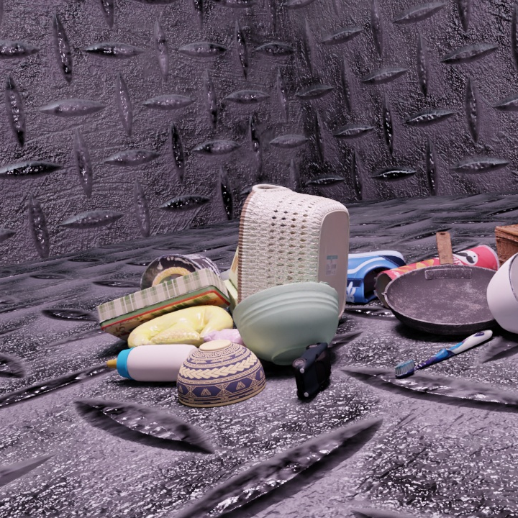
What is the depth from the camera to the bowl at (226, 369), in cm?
84.1
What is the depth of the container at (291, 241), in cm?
106.4
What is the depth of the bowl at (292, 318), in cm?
89.8
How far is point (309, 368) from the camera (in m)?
0.795
